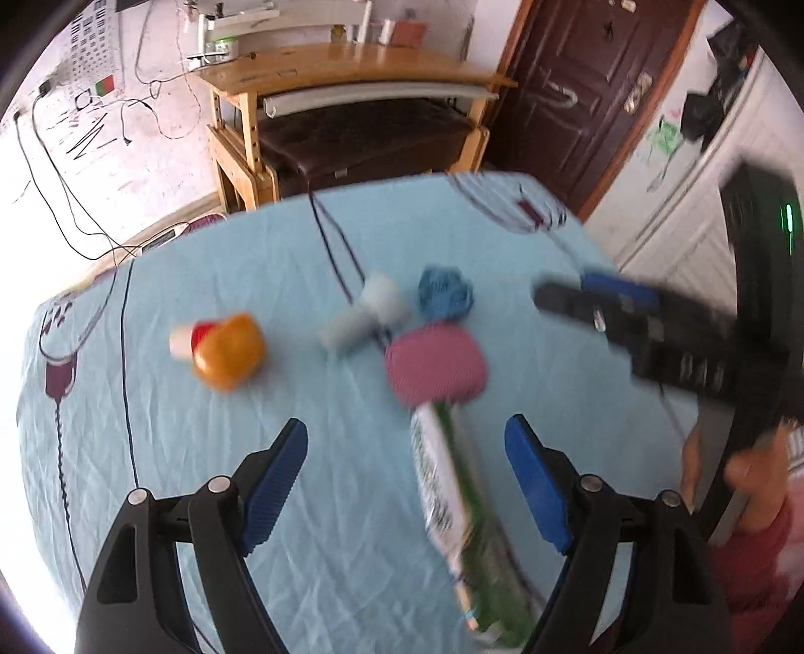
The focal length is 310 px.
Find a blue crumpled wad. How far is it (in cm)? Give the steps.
Location: (445, 295)
Edges: (417, 294), (473, 294)
Size in pixels = 473 − 417 = 56 px
Real size ≈ 3.2 cm
Distance = focal length × real size ÷ size in pixels = 310 × 3.2 ÷ 56 = 17.7 cm
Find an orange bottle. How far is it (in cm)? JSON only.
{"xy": [229, 350], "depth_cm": 12.1}
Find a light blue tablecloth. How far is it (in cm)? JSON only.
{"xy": [151, 453], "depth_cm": 11.6}
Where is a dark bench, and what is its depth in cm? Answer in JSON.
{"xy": [362, 136], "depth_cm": 81.1}
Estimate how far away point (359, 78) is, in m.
0.587
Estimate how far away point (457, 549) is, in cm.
10.8
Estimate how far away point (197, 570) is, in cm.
9.4
